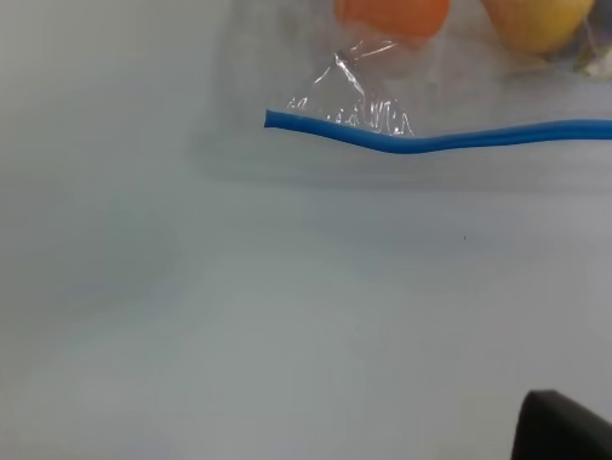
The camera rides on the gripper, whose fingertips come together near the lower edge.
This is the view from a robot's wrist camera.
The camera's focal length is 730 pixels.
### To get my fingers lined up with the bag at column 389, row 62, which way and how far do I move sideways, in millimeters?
My estimate is 111 mm to the right.

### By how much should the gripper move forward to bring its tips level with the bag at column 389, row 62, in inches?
Roughly 17.0 in.

